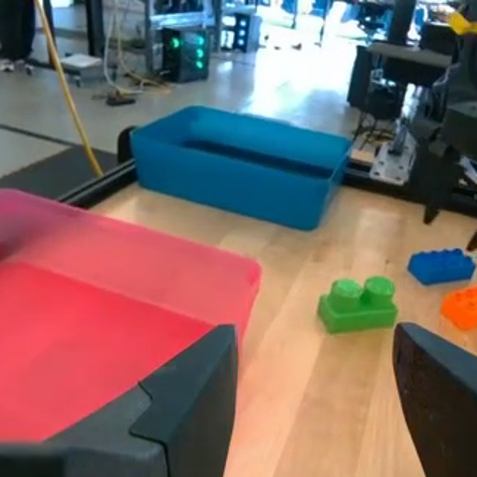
left or right: which way must the small green studded brick at (357, 307) shift to be centred horizontally in the frame? -> left
Is the small green studded brick at (357, 307) broader than 5.9 cm? Return a boolean. -> false
